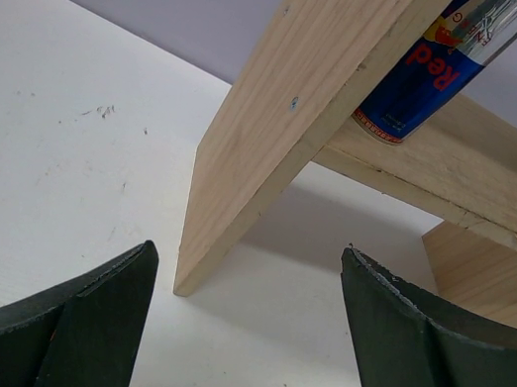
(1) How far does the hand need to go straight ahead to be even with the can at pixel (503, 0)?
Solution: about 118 mm
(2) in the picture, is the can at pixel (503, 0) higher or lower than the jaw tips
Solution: higher
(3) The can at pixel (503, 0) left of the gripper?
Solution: nope
